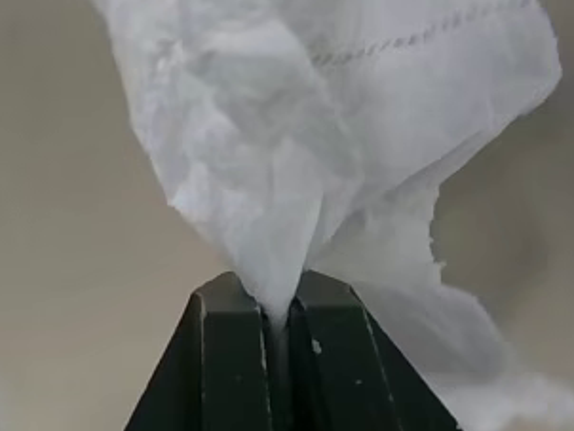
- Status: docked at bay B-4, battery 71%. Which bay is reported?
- B-4
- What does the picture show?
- A dark two-fingered gripper pinches a crumpled, torn piece of white tissue paper above a plain beige surface.
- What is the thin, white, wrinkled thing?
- A piece of tissue paper
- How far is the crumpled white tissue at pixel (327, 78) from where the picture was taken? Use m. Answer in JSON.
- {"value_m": 0.102}
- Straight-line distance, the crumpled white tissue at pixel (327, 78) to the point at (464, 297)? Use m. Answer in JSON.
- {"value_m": 0.036}
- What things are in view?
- White tissue, dark gripper fingers, beige surface
